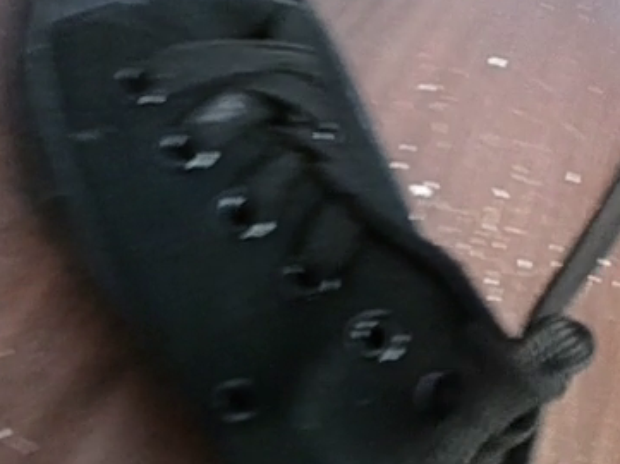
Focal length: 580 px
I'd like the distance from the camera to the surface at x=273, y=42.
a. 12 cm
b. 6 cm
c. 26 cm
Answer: a
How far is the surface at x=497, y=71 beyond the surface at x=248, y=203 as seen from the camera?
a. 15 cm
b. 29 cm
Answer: a
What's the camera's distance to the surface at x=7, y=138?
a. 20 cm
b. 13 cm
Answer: b
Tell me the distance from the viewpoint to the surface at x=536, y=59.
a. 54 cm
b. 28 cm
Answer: b
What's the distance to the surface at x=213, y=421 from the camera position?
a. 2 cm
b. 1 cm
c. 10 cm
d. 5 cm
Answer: c
